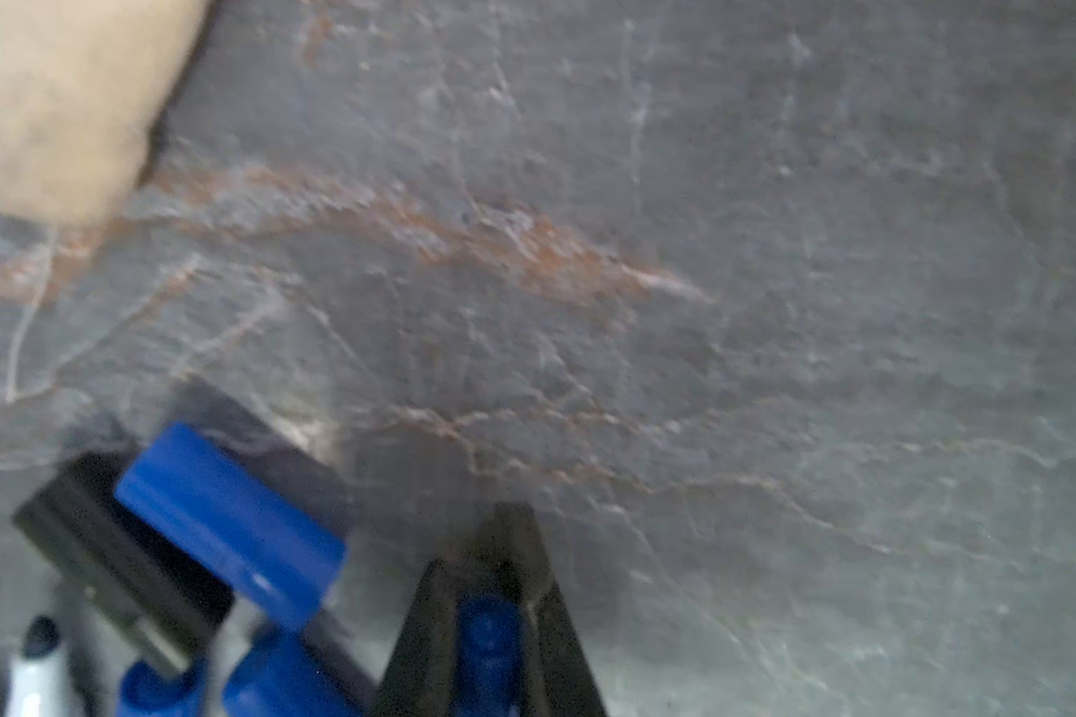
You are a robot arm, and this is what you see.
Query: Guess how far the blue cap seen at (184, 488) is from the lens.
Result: about 81 mm
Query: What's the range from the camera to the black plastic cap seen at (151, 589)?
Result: about 84 mm
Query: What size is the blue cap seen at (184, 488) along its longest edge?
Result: about 34 mm
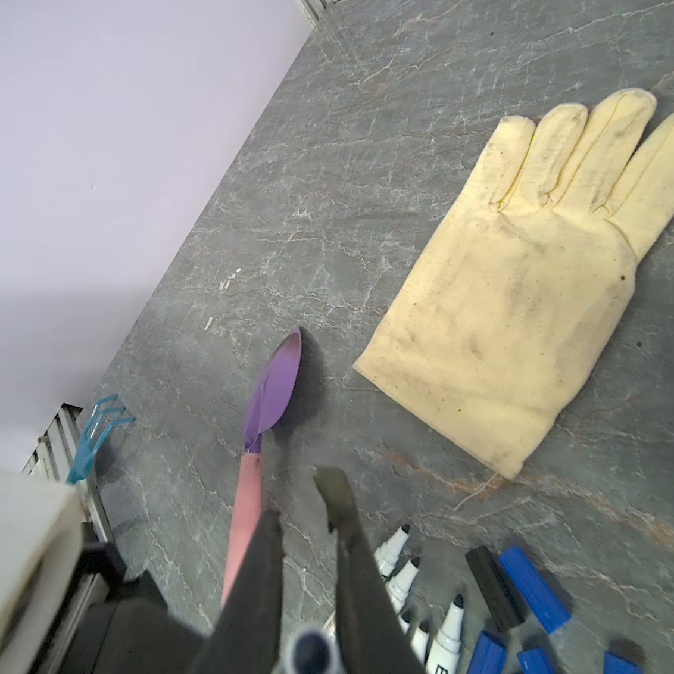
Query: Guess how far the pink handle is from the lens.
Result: about 308 mm
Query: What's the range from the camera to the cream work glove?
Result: about 261 mm
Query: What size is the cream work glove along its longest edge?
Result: about 244 mm
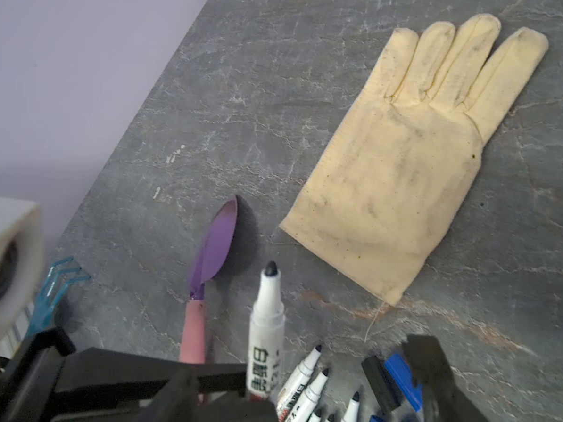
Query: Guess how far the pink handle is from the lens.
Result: about 289 mm
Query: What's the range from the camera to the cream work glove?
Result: about 273 mm
